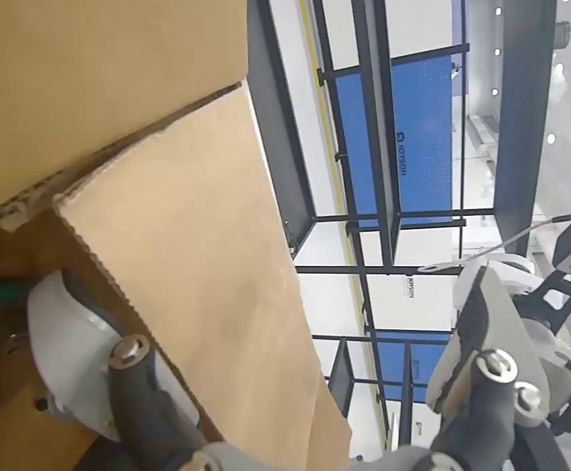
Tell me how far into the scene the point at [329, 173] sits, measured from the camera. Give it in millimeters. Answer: 2980
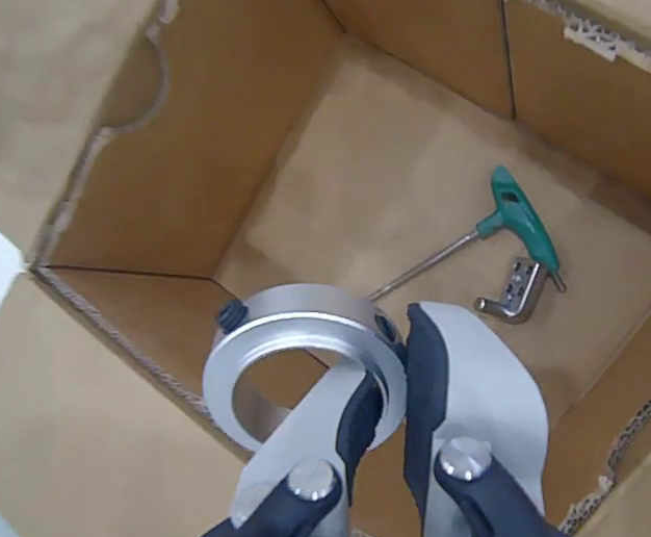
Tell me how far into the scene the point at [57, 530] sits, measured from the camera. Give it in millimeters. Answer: 258
